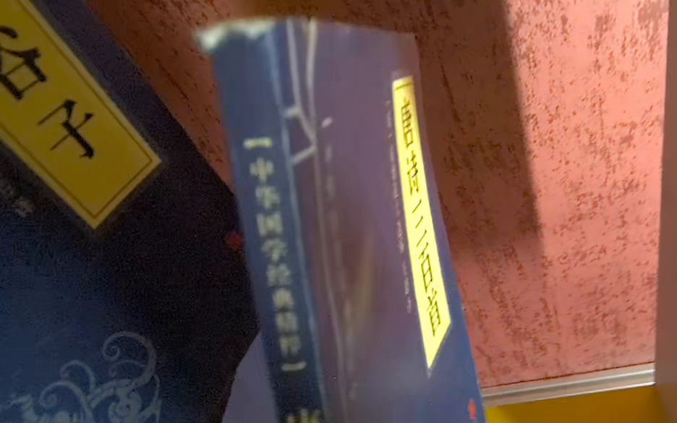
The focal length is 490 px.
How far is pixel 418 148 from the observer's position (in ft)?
0.423

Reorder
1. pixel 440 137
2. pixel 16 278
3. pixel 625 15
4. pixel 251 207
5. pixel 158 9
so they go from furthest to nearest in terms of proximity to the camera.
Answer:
pixel 440 137 → pixel 158 9 → pixel 625 15 → pixel 16 278 → pixel 251 207

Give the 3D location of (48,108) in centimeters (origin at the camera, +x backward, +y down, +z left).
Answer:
(-15.9, -2.7, 7.8)

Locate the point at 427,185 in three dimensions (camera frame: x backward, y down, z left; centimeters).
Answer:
(-13.5, -0.7, -2.6)

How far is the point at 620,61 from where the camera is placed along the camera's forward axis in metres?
0.337

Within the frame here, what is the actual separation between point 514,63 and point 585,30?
0.055m

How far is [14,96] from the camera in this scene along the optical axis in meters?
0.153

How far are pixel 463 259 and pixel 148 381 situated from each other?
1.378 feet

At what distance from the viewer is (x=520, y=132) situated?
401 mm

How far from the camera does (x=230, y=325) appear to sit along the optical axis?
0.209 m

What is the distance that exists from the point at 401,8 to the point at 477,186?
183 millimetres

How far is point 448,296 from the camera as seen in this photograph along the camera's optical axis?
0.523 ft

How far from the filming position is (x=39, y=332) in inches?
6.10

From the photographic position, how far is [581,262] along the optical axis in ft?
1.716

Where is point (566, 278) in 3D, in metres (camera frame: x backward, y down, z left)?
(-0.549, 0.076, -0.277)

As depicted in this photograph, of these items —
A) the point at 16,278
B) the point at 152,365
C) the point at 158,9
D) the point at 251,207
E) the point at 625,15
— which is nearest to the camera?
the point at 251,207

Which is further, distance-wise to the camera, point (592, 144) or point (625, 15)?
point (592, 144)

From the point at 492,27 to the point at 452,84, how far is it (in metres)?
0.054

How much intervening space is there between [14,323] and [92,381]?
2.8 centimetres

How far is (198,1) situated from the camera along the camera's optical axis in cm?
37.1

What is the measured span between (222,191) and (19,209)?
6.6 centimetres

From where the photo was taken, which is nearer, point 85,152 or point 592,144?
point 85,152

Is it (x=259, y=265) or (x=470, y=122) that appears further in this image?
(x=470, y=122)
